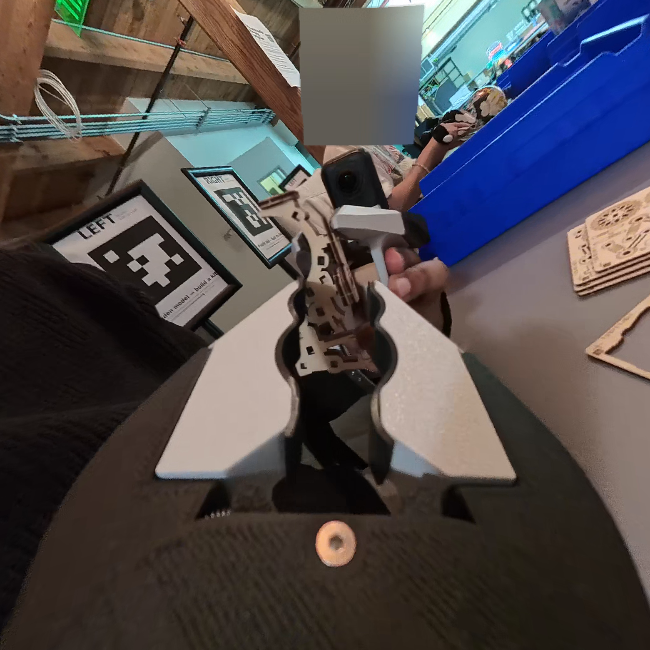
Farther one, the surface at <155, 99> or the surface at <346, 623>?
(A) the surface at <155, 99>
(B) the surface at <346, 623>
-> A
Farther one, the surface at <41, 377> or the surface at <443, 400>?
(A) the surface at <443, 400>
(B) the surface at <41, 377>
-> B
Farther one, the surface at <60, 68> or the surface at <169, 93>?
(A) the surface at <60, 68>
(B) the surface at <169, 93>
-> B
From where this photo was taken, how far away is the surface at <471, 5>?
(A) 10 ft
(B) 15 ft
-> B
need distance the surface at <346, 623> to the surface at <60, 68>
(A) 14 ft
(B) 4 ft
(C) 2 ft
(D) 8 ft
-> A
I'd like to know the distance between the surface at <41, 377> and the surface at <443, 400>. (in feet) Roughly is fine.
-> 1 ft
